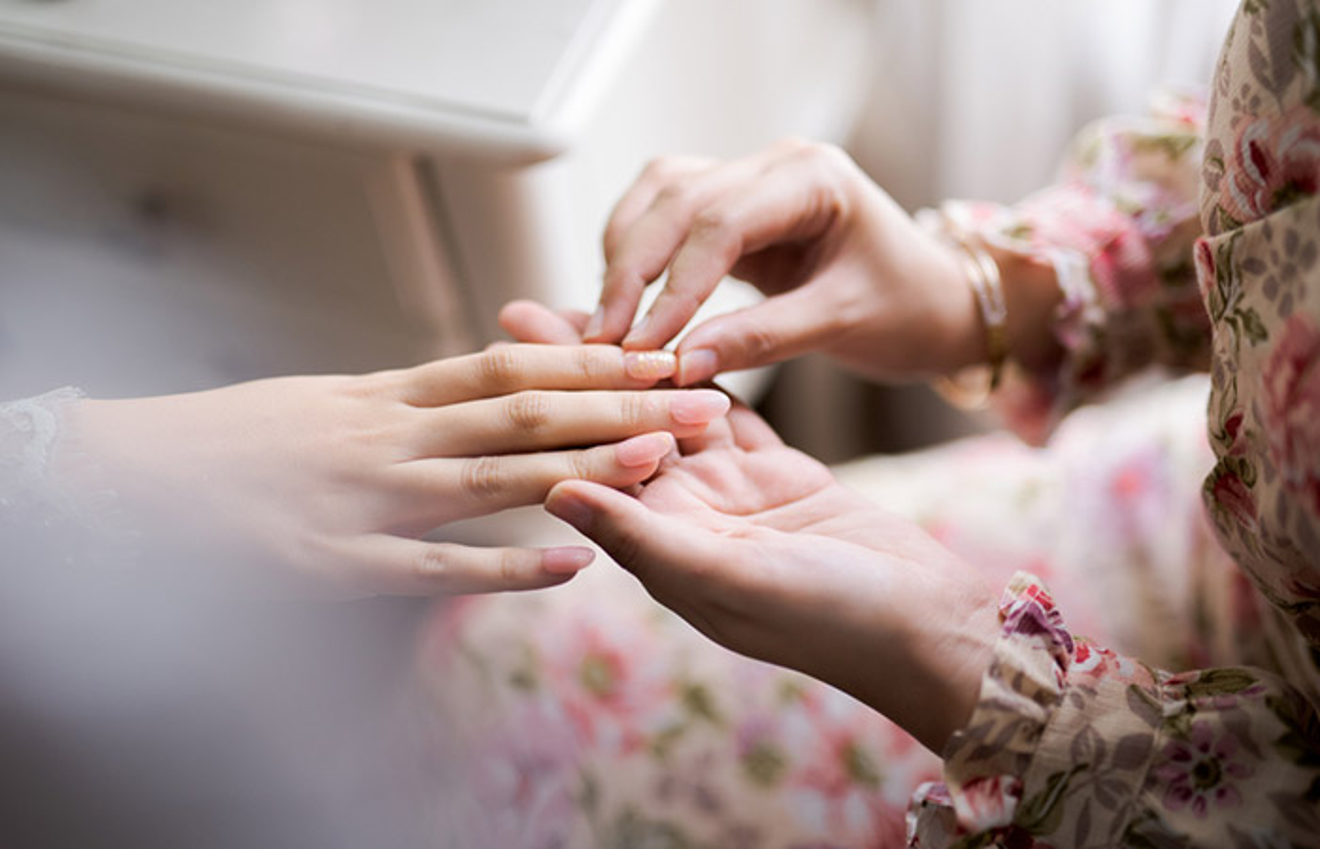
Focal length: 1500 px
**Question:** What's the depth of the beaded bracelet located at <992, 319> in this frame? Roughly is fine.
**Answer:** 18 inches

